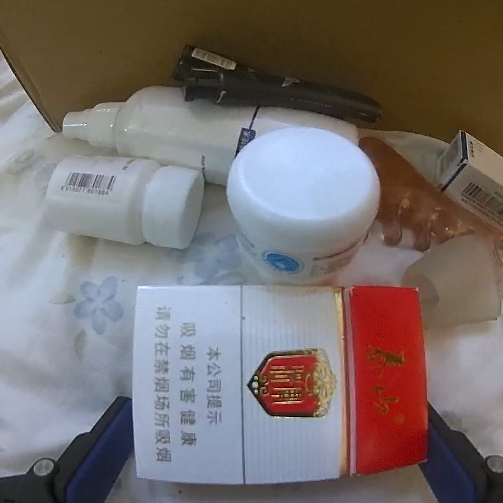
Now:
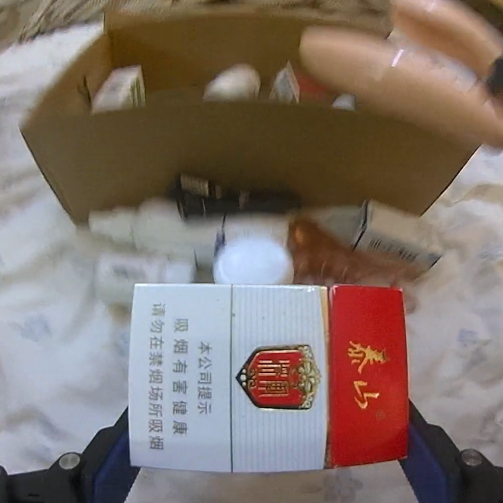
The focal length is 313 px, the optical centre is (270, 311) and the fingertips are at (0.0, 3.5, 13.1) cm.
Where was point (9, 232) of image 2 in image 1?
out of view
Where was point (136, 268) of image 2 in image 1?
[106, 177]
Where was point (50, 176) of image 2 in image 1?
[20, 70]
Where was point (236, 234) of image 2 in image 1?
[272, 128]
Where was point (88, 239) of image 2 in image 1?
[62, 146]
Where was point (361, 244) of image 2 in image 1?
[453, 189]
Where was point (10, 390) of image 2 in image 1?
out of view
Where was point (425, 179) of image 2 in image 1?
out of view
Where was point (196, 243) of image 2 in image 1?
[207, 146]
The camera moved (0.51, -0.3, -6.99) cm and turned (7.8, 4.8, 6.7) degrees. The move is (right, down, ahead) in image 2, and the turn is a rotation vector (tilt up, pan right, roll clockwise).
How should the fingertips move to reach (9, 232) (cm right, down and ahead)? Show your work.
Same point in image 1: out of view, so can't triangulate
Depth by eye ≈ 17.5 cm
Right of the camera ≈ -20.4 cm
Down from the camera ≈ -6.3 cm
Offset = (right, down, depth) − fingertips = (-20.4, -6.3, 17.5) − (0.0, 3.5, 13.1) = (-20.4, -9.8, 4.4) cm
Between the fingers? no
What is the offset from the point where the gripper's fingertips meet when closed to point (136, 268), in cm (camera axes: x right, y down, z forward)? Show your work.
Same point in image 1: (106, 177)
Lens distortion: too large to triangulate
Depth by eye ≈ 16.3 cm
Right of the camera ≈ -7.5 cm
Down from the camera ≈ -2.4 cm
Offset = (right, down, depth) − fingertips = (-7.5, -2.4, 16.3) − (0.0, 3.5, 13.1) = (-7.5, -5.9, 3.2) cm
Between the fingers? no
